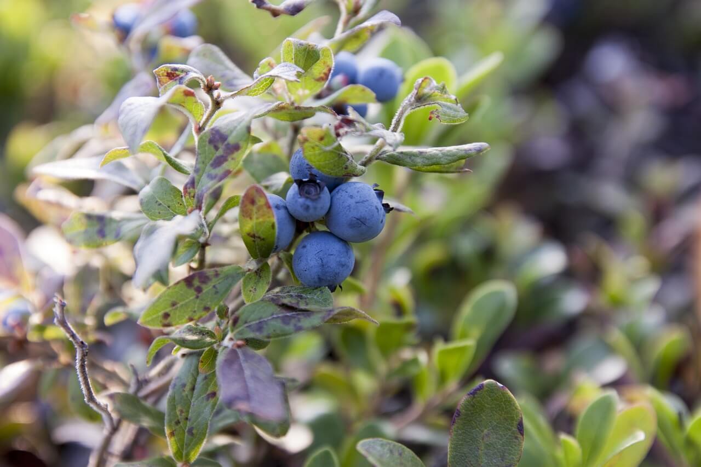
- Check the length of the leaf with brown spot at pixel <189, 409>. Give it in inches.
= 0.7
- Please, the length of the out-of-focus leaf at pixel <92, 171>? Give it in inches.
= 0.8
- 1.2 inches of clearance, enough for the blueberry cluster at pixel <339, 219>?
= Yep.
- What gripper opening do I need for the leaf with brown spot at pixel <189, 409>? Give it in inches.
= 0.3
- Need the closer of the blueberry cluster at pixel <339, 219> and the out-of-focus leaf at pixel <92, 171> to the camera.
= blueberry cluster
